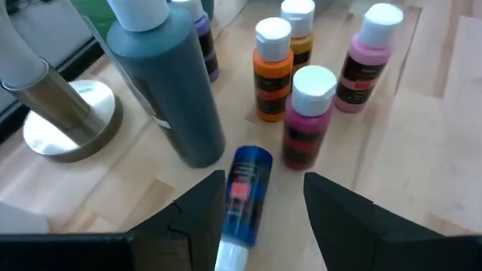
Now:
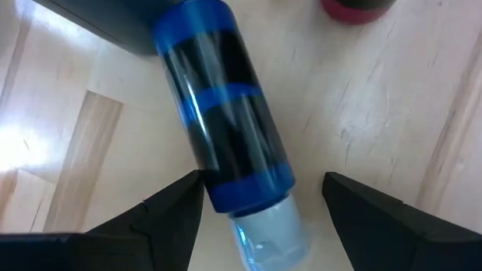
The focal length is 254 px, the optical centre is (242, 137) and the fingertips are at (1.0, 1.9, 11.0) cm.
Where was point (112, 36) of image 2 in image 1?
[184, 152]
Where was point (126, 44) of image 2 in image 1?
[189, 158]
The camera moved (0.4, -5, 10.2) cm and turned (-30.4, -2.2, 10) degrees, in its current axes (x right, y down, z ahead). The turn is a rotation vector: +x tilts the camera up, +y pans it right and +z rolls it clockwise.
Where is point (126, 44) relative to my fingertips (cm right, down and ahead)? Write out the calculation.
Same point in image 1: (189, 158)
Lens distortion: small
With the camera's turn undone = (189, 158) rotated by (30.4, 2.2, -10) degrees = (187, 26)
Disparity in x = 187 − 126 = 61 px
Pixels from centre = 187 − 242 = -55 px
Depth = (focal length × move right − pixels from centre × move ahead) / disparity = (254 × 0.4 − (-55) × 10.2) / 61 = (101.6 − (-561)) / 61 = 662.6 / 61 = 10.9 cm
Right of the camera = (x − centre x) × depth / focal length = (126 − 242) × 10.9 / 254 = -5.0 cm
Down from the camera = (y − centre y) × depth / focal length = (44 − 137) × 10.9 / 254 = -4.0 cm
From the fingertips = (right, down, depth) − fingertips = (-5.0, -4.0, 10.9) − (1.0, 1.9, 11.0) = (-6.0, -5.9, -0.1) cm
If I closed now, would that point be between the fingertips? no
